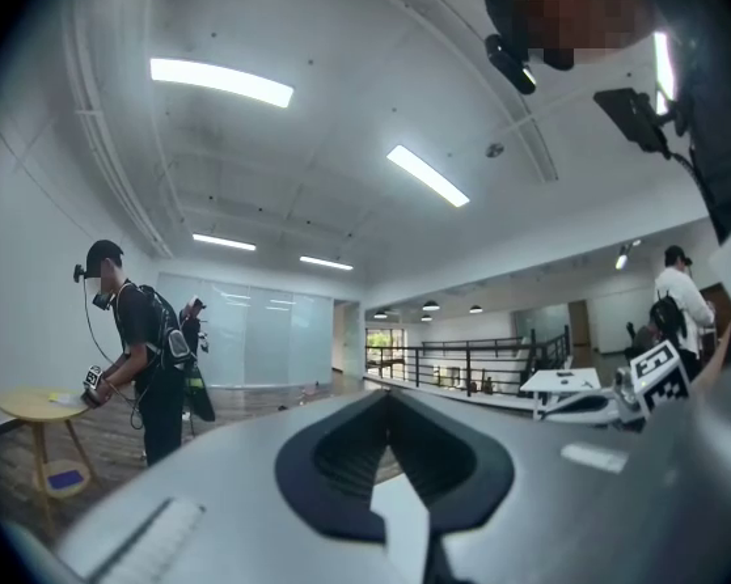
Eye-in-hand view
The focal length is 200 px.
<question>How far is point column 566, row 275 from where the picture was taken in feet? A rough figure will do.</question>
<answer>Maybe 10 ft.</answer>
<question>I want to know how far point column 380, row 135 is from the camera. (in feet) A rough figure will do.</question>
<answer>Approximately 7 ft.</answer>
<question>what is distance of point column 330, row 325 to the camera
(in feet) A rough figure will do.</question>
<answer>Depth: 16 ft.</answer>
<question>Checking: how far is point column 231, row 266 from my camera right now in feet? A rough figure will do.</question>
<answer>Its depth is about 13 ft.</answer>
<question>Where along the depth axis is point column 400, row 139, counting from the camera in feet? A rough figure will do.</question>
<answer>Roughly 7 ft.</answer>
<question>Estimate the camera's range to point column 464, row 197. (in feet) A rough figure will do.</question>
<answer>Roughly 6 ft from the viewpoint.</answer>
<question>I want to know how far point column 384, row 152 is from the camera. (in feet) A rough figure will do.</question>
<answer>It's 8 ft away.</answer>
